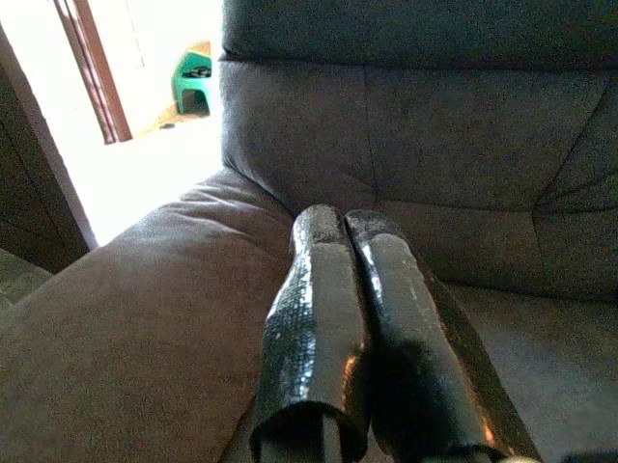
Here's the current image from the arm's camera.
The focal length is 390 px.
How far back from the lens is the surface at 399,301?
0.061 m

How far is the surface at 342,178 beyond the surface at 132,251 as seen from the camera?
0.106 m

how far is it the surface at 399,301 to the surface at 419,208
0.535 m

What's the camera's distance to the surface at 215,225?
0.551 m

Determine whether the surface at 324,115 is located at a distance greater than 0.85 m from the camera. Answer yes or no.
no

